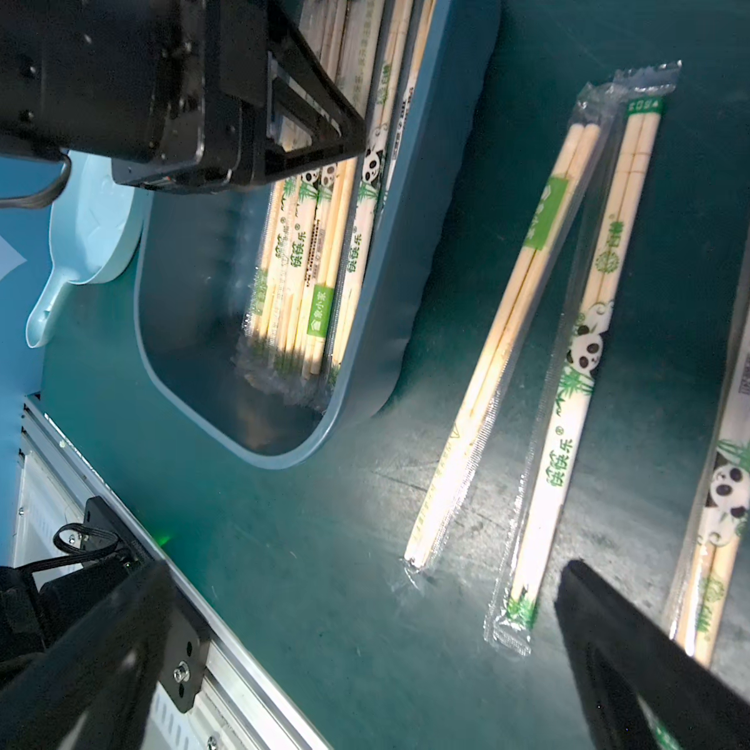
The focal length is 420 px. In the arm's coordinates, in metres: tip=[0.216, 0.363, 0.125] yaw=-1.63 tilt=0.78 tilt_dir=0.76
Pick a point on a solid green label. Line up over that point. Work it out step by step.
Solid green label: at (557, 185)
Where the gripper would land: (508, 492)
Offset right in the image: about 0.023 m
Offset up in the image: about 0.121 m
Image right, in the arm's axes = (cos(yaw), sin(yaw)) = (cos(-1.63), sin(-1.63)) = (-0.059, -0.998)
Image up, in the arm's axes = (-sin(yaw), cos(yaw)) = (0.998, -0.059)
Move = offset right * image right + offset up * image up = 0.023 * (-0.059, -0.998) + 0.121 * (0.998, -0.059) = (0.119, -0.030) m
Goal = tip + move = (0.216, 0.363) + (0.119, -0.030) = (0.335, 0.333) m
Length of the move = sqrt(0.119^2 + (-0.030)^2) = 0.123 m
Already lined up (within 0.02 m)? 0.123 >= 0.02, so no
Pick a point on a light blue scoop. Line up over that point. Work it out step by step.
Light blue scoop: at (99, 212)
Where the gripper would land: (508, 492)
Offset right in the image: about -0.386 m
Offset up in the image: about 0.197 m
Image right, in the arm's axes = (cos(yaw), sin(yaw)) = (cos(-1.63), sin(-1.63)) = (-0.059, -0.998)
Image up, in the arm's axes = (-sin(yaw), cos(yaw)) = (0.998, -0.059)
Move = offset right * image right + offset up * image up = -0.386 * (-0.059, -0.998) + 0.197 * (0.998, -0.059) = (0.219, 0.374) m
Goal = tip + move = (0.216, 0.363) + (0.219, 0.374) = (0.435, 0.737) m
Length of the move = sqrt(0.219^2 + 0.374^2) = 0.433 m
Already lined up (within 0.02 m)? 0.433 >= 0.02, so no
